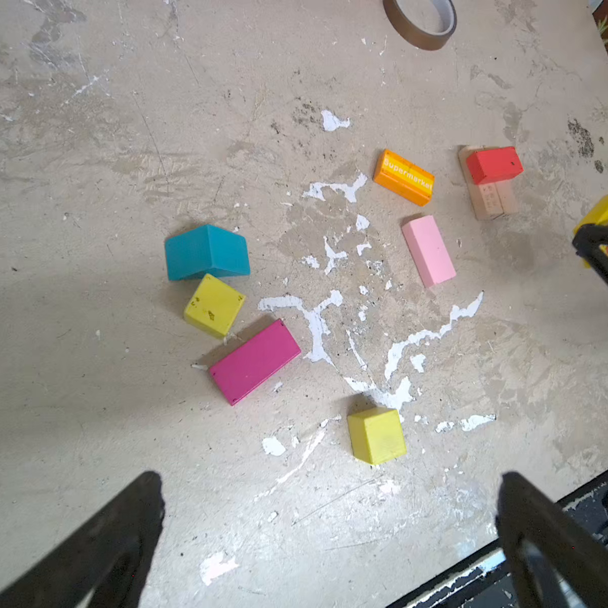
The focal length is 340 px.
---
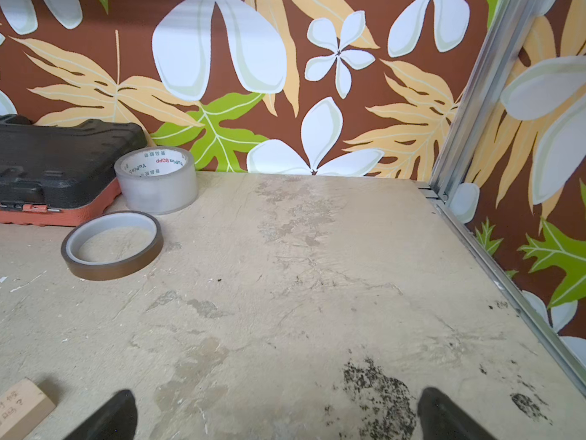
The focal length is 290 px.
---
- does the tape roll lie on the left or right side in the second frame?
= left
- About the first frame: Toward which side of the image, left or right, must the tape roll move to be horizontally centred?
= left
